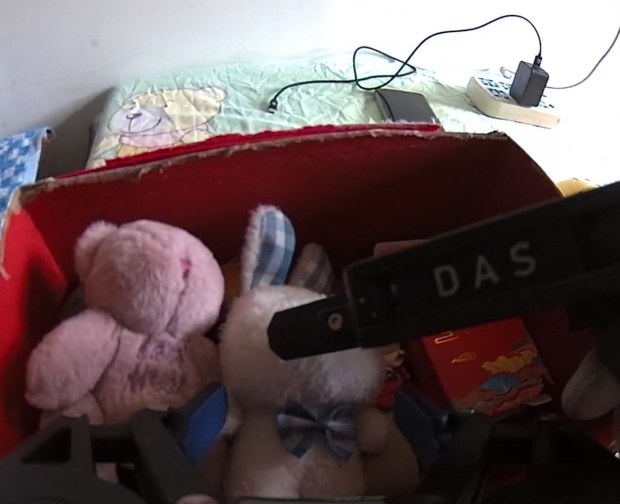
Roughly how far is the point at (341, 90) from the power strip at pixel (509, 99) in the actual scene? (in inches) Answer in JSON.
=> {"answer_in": 10.4}
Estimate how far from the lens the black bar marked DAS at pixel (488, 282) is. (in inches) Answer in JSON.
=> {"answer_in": 2.6}
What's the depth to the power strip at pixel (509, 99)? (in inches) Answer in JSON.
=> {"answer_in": 20.8}
